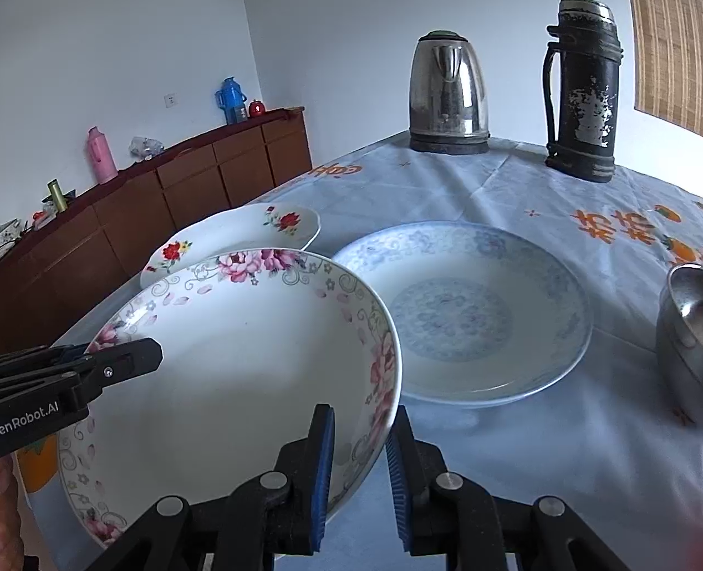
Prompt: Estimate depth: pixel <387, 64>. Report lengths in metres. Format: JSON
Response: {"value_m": 1.754}

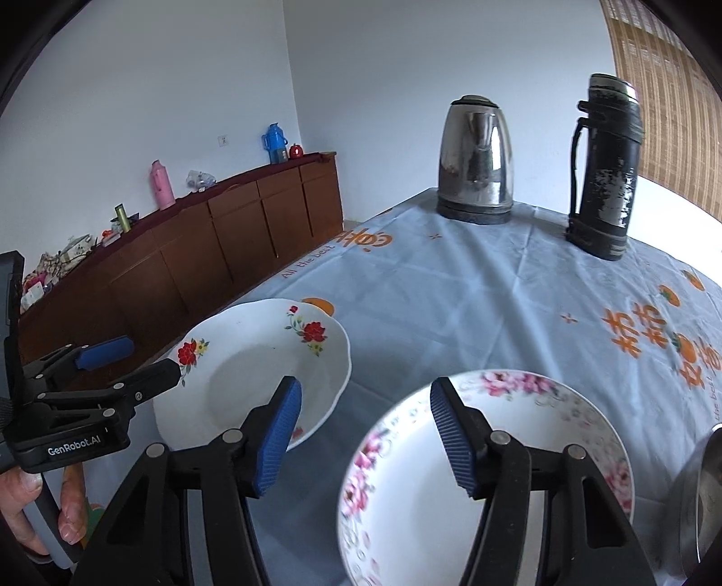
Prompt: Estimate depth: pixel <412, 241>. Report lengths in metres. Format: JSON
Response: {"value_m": 0.415}

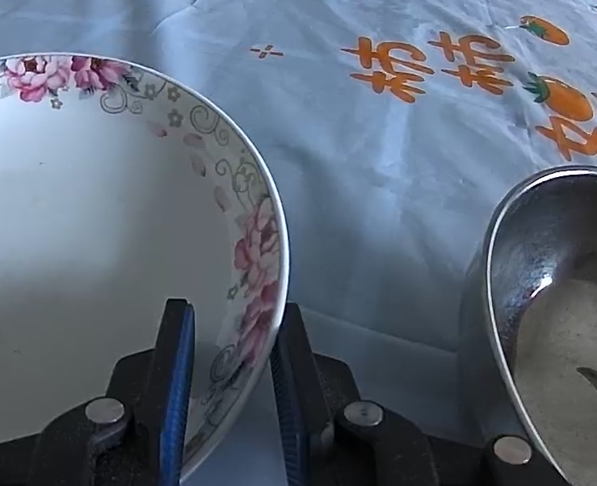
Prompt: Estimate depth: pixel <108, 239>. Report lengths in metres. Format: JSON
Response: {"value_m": 0.154}

